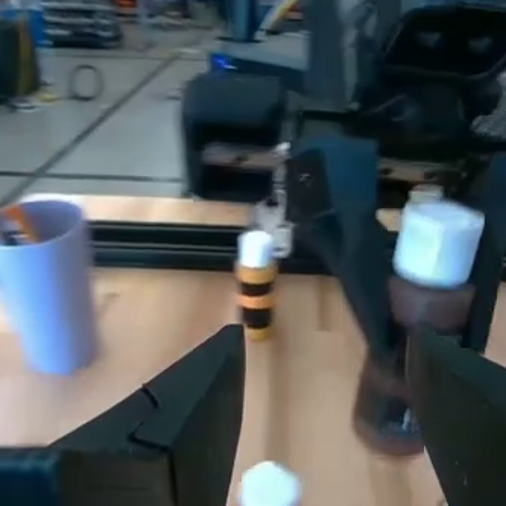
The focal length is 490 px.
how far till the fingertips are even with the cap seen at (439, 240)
The cap seen at (439, 240): 53 mm.
